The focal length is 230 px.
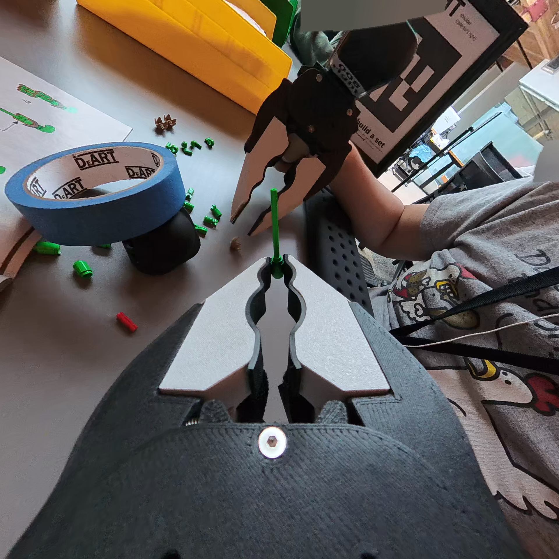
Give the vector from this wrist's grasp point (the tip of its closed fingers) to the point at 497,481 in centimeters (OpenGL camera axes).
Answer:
(18.5, -18.6, -4.6)

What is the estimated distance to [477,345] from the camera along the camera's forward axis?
0.239m

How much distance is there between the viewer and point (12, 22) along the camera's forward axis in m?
0.229

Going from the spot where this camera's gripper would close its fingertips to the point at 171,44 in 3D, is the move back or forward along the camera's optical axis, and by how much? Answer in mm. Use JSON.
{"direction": "forward", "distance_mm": 186}

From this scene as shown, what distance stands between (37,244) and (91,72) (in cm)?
23.6

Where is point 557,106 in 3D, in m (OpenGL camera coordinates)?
(5.091, 3.170, -4.288)

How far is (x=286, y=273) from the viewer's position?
0.125m

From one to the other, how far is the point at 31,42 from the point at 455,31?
61.5cm

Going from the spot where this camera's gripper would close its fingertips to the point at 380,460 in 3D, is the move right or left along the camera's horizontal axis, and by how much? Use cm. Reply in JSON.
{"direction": "right", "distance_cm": 2.1}

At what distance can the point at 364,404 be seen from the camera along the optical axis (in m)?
0.061

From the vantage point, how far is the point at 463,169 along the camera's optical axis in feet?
5.097

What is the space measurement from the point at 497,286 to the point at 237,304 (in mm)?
290

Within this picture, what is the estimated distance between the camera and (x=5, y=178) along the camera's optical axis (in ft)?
0.528

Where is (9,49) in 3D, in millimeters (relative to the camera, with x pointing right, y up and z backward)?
(-245, 209, -213)

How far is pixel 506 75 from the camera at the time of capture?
16.039 feet

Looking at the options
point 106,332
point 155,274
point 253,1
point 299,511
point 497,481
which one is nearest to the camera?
point 299,511

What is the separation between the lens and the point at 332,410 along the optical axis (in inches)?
2.31

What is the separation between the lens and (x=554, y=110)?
14.506 ft

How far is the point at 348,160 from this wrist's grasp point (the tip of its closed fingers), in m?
0.263

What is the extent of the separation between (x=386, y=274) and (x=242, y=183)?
6.628 feet

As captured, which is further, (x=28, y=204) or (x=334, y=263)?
(x=334, y=263)

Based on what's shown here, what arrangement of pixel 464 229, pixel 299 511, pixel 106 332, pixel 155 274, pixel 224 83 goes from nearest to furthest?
pixel 299 511 → pixel 106 332 → pixel 155 274 → pixel 464 229 → pixel 224 83

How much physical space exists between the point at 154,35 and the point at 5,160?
0.305m

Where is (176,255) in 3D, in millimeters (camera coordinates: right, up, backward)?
(-76, 18, -173)

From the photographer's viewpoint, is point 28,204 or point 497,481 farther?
point 497,481

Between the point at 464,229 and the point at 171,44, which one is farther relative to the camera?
the point at 171,44

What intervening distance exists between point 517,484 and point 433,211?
0.325 m
